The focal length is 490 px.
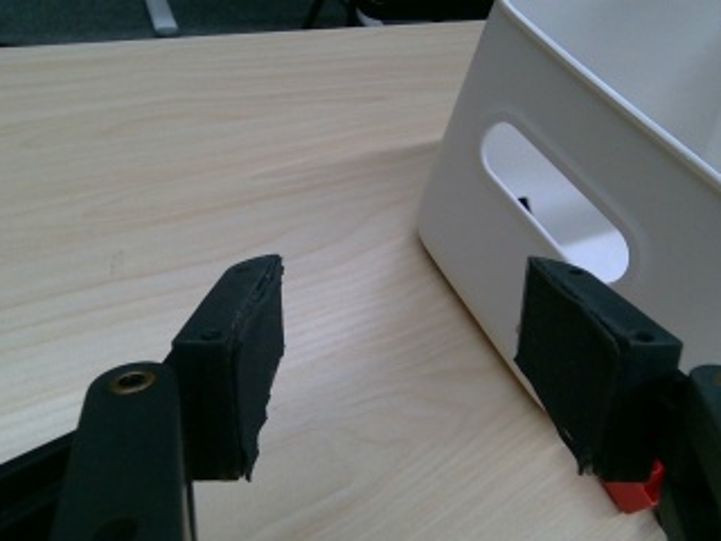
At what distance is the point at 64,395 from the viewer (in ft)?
0.686

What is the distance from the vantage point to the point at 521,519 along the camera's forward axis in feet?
0.708

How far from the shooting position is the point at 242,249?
10.93 inches

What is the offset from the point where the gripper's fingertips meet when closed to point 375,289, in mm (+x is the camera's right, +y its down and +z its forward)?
(-2, 3, 166)

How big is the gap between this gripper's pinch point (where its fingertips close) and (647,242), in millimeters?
103

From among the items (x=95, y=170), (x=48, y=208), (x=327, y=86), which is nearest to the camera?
(x=48, y=208)

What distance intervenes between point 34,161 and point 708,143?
0.461m

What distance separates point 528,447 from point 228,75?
335 millimetres

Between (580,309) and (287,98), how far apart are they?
353 millimetres

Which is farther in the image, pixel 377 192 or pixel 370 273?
pixel 377 192

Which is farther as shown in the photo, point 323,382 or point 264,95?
point 264,95

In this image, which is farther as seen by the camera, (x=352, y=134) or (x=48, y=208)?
(x=352, y=134)

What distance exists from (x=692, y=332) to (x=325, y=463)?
152mm

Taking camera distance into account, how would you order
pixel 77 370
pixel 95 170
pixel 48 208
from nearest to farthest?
pixel 77 370 → pixel 48 208 → pixel 95 170

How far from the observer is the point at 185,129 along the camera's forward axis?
0.332m

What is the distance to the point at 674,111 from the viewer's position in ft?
1.169

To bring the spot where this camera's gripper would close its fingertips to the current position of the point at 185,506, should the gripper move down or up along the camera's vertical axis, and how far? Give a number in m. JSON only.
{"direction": "down", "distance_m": 0.018}

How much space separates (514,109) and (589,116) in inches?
1.46

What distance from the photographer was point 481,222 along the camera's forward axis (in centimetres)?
23.9

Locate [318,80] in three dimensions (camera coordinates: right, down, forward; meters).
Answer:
(-0.035, -0.158, 0.404)

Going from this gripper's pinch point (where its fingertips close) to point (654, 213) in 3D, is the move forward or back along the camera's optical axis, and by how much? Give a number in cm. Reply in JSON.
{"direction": "forward", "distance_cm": 4.6}

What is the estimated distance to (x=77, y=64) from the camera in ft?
1.159

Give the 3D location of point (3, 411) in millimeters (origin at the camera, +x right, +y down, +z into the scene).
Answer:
(-147, 58, 201)

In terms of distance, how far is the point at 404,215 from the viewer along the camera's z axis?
0.323m

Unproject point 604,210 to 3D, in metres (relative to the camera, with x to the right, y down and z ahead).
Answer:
(0.089, -0.022, 0.176)

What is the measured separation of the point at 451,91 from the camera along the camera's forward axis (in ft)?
1.430

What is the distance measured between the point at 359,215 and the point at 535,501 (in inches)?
7.35
